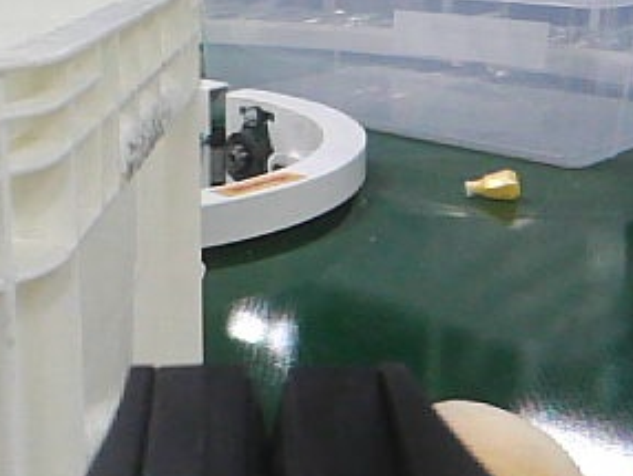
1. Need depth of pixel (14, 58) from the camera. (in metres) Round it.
The depth is 0.24 m.
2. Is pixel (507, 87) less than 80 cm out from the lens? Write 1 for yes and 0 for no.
0
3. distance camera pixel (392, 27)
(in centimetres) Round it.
It's about 131 cm away.
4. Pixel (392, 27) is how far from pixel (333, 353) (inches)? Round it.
29 in
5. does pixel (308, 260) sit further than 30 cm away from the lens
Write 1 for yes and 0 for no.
1
